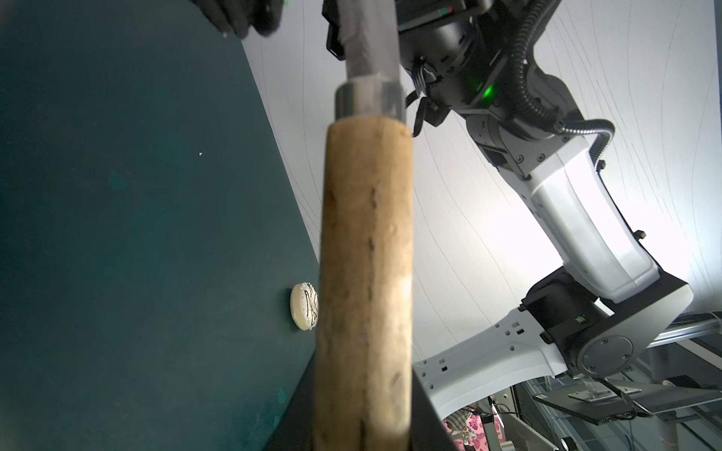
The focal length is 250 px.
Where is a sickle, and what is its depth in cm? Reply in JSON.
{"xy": [366, 273], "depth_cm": 5.2}
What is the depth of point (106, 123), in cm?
19.0
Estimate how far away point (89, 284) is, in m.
0.154
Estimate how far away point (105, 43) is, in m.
0.207
